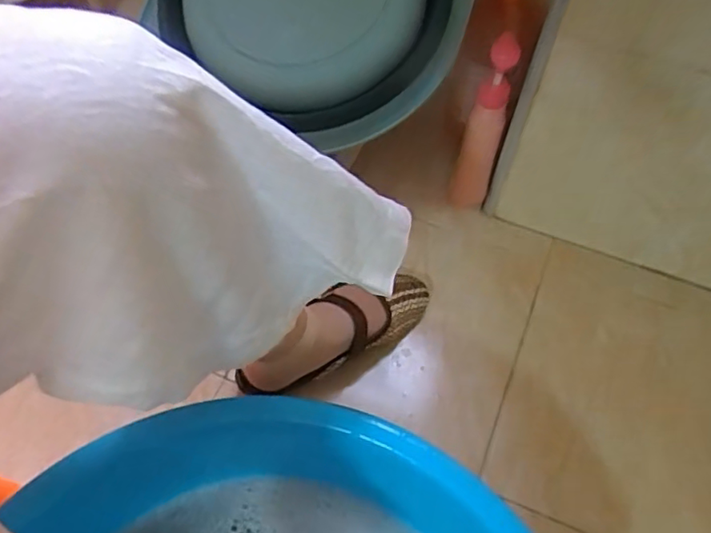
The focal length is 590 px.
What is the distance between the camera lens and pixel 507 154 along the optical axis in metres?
0.751

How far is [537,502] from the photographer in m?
0.606

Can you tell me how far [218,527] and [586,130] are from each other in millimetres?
552

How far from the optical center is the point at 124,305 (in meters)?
0.287

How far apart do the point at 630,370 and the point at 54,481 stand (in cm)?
61.6

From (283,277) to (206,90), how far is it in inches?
7.20

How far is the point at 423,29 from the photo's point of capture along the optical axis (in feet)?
2.149

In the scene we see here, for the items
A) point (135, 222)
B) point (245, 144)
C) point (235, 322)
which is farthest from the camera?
point (235, 322)

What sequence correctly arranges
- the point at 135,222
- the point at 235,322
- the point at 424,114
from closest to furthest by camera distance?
1. the point at 135,222
2. the point at 235,322
3. the point at 424,114

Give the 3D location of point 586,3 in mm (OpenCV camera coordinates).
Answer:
(209, -238, 537)

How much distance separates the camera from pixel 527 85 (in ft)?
2.172

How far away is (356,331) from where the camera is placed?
0.645 metres

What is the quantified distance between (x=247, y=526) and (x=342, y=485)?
9.2cm

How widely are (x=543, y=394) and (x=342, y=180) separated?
0.447 meters

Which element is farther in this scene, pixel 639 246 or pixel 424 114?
pixel 424 114

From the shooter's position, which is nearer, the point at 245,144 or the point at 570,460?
the point at 245,144

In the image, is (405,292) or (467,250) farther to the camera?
(467,250)

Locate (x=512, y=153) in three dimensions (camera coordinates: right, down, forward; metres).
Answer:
(0.196, -0.142, 0.743)

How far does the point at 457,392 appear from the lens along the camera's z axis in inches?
26.27

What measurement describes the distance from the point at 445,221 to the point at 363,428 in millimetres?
395

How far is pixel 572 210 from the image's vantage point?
2.460 ft

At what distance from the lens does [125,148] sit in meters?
0.244

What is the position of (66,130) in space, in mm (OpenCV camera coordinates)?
(-113, -53, 231)
